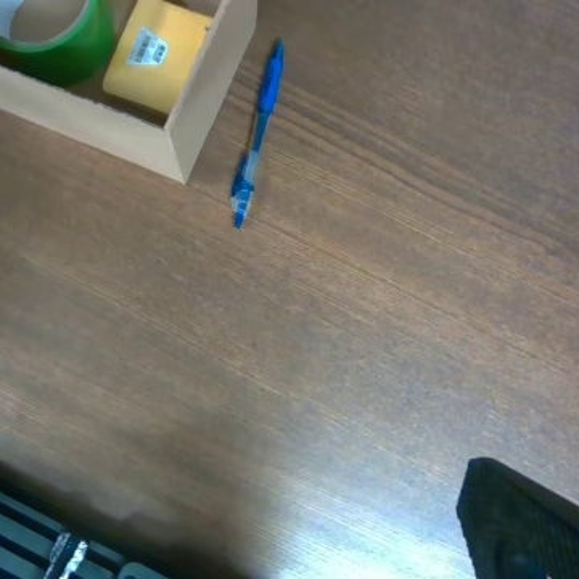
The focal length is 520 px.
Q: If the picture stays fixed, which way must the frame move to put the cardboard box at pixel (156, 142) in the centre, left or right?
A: left
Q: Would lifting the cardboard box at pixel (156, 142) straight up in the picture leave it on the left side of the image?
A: yes
